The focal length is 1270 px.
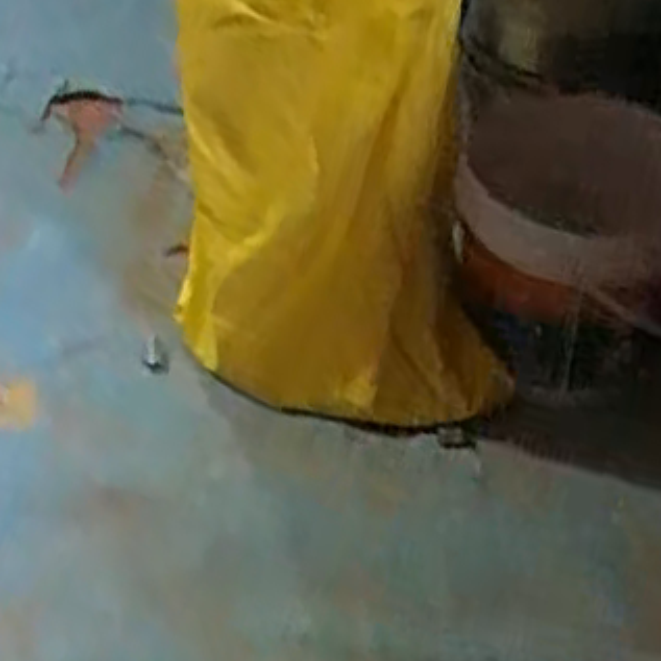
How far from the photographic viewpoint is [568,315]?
40.11 inches

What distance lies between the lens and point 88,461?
1040mm

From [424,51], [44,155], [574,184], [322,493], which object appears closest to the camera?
[424,51]

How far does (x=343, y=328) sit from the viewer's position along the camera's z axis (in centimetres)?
102.4

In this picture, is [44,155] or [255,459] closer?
[255,459]

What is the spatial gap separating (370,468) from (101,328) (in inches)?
10.78

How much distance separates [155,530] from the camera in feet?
3.19

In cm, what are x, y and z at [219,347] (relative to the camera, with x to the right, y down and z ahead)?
(-9.2, 1.4, 105.8)

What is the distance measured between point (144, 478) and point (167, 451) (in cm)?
3.0

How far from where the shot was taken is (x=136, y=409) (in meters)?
1.06

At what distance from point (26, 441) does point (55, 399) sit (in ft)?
0.26

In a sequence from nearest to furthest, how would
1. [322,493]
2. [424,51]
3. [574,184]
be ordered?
[424,51]
[322,493]
[574,184]

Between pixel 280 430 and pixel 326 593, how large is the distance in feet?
0.50

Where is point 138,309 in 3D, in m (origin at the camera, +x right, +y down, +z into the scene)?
(-0.169, -0.018, 1.119)

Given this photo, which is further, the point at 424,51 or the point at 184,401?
the point at 184,401

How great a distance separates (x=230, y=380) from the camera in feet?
3.49

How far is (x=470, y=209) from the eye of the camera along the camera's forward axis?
100.6 centimetres

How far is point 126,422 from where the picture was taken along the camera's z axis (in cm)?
105.1

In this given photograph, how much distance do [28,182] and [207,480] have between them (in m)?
0.43

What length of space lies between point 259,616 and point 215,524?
0.09m

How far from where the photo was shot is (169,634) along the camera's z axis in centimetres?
90.9

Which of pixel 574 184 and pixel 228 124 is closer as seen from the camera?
pixel 228 124

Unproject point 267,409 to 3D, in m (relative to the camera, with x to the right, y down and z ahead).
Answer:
(-0.051, 0.065, 1.045)
